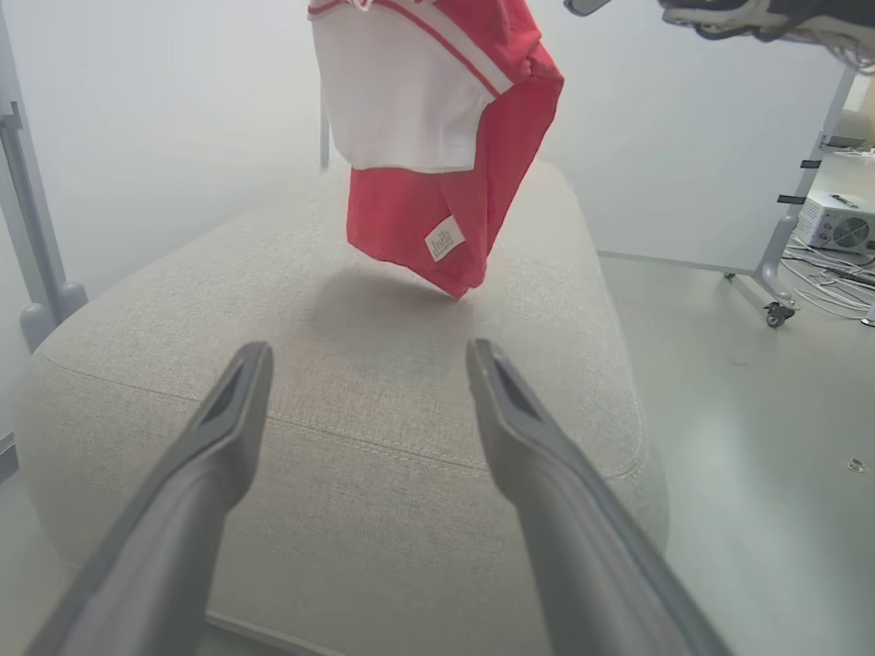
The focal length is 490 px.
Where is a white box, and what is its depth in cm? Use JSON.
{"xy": [841, 225], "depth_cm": 180.2}
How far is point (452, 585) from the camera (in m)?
0.340
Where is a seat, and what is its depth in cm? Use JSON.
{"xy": [337, 416], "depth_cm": 35.3}
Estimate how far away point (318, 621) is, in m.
0.398
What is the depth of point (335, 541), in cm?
35.3
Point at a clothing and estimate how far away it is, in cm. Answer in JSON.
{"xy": [427, 119], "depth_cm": 31.0}
